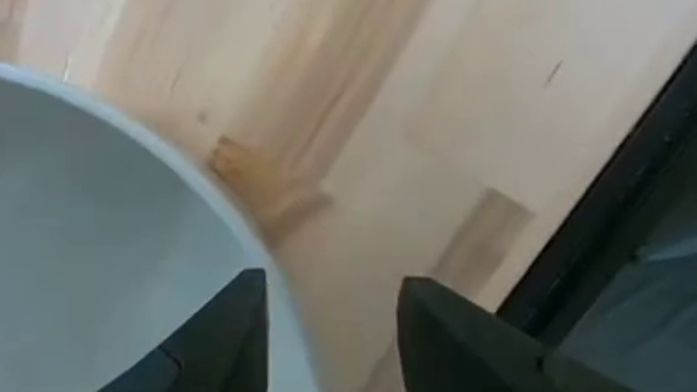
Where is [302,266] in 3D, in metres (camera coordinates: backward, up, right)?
(-0.210, -0.025, -0.017)

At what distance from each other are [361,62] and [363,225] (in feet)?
0.178

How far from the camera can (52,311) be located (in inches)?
8.08

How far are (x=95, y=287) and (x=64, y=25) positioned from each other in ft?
0.295

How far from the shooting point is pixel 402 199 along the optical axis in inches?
8.01

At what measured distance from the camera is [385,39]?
19.0 centimetres

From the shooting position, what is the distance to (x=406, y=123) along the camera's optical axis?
19.7 centimetres

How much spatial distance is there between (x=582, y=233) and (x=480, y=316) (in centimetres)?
12.1

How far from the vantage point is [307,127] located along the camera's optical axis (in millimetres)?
197

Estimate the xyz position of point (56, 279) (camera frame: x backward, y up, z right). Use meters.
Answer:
(-0.202, -0.030, -0.103)

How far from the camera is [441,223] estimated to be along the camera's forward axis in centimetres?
20.6

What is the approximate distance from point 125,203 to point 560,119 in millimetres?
142

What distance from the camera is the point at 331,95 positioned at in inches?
7.65

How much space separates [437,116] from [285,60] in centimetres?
5.2

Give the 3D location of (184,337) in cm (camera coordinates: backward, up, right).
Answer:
(-7.6, -1.8, -2.1)

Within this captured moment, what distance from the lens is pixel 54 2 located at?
18.6cm

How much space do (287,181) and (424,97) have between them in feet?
0.171

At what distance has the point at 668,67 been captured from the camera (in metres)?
0.191
